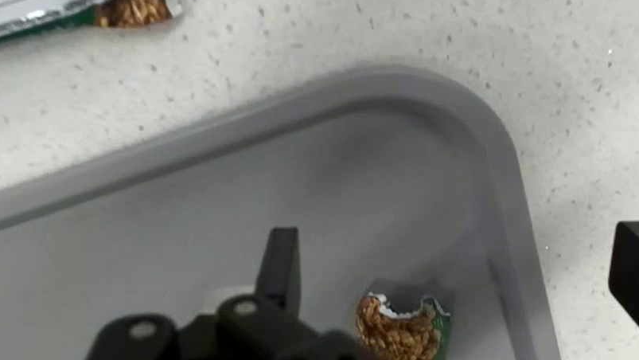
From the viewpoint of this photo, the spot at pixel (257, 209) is 26cm away.
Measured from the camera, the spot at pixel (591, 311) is 29cm away.
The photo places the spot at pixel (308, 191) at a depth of 25cm.
